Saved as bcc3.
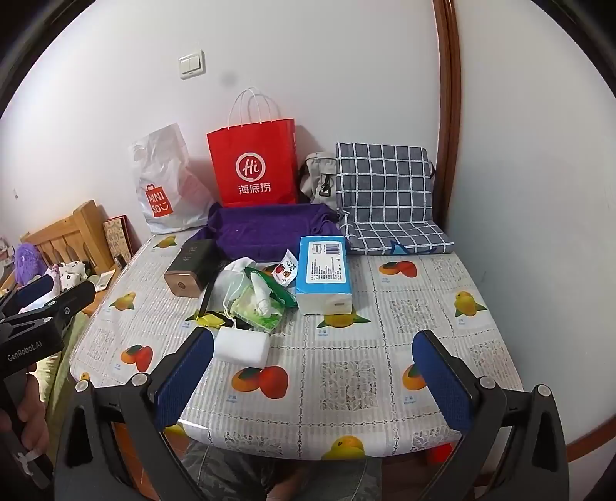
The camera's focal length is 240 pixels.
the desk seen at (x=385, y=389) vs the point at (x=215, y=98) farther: The point at (x=215, y=98).
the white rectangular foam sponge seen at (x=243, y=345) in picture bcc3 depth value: 32.3 centimeters.
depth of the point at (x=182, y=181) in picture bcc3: 55.8 centimeters.
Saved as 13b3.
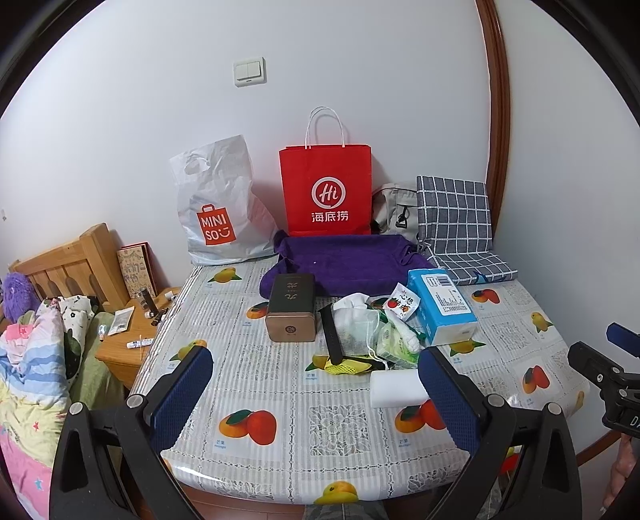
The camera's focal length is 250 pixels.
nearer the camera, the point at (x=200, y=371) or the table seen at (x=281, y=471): The point at (x=200, y=371).
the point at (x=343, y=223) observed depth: 64.7 centimeters.
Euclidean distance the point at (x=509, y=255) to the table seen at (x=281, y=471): 91.0 centimeters.
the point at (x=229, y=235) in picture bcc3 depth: 61.3 centimeters.
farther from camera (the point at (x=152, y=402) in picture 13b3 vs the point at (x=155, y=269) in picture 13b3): The point at (x=155, y=269) in picture 13b3.
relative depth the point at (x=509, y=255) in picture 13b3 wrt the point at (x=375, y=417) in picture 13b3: 37.7 centimeters.
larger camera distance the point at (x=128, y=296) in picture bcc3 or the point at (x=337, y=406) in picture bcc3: The point at (x=128, y=296) in picture bcc3.
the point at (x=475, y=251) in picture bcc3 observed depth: 58.6 centimeters.
